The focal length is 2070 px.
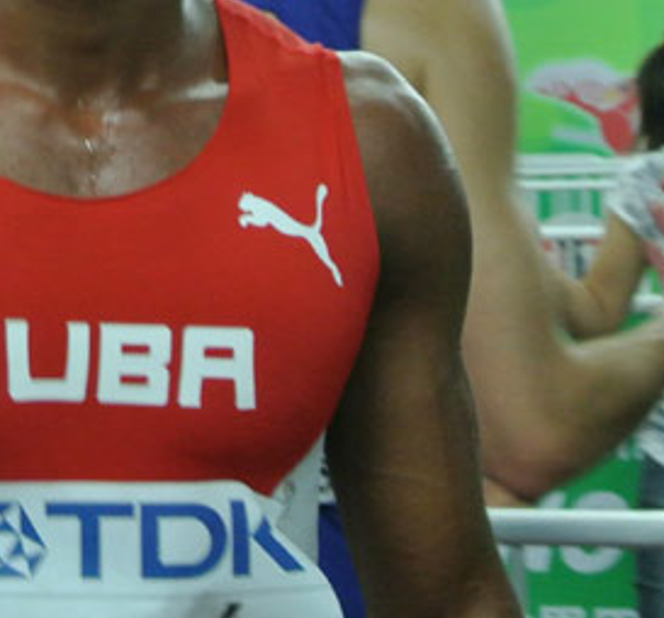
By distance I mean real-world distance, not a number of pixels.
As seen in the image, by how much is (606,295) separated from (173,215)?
2.55 metres

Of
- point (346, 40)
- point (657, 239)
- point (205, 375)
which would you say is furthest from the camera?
point (657, 239)

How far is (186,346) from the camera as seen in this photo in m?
1.41

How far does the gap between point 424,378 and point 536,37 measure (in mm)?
16614

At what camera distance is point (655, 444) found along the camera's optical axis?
12.3 ft

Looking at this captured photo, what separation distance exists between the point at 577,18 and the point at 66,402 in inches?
658

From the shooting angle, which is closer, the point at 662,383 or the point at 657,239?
the point at 662,383

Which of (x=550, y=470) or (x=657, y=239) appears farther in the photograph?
(x=657, y=239)

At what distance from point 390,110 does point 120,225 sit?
0.24 metres

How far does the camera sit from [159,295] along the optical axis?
1405 mm

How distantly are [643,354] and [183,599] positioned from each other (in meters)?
0.74

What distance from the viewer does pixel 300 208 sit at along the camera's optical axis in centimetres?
146

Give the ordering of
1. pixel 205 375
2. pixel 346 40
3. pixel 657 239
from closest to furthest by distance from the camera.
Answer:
pixel 205 375 < pixel 346 40 < pixel 657 239

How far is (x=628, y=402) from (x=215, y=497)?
662 millimetres

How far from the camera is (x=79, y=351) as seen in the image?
1.39m

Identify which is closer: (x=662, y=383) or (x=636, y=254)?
(x=662, y=383)

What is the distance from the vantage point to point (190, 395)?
4.62 feet

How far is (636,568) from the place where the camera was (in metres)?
3.58

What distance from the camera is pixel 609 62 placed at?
17.7 meters

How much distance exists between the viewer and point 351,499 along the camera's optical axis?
1.60 m

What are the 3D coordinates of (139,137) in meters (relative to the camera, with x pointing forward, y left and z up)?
(1.49, 0.14, 0.12)

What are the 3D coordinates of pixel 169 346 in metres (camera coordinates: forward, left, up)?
(1.40, 0.11, -0.03)

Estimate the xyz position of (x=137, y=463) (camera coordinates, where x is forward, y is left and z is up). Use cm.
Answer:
(141, 13, -10)
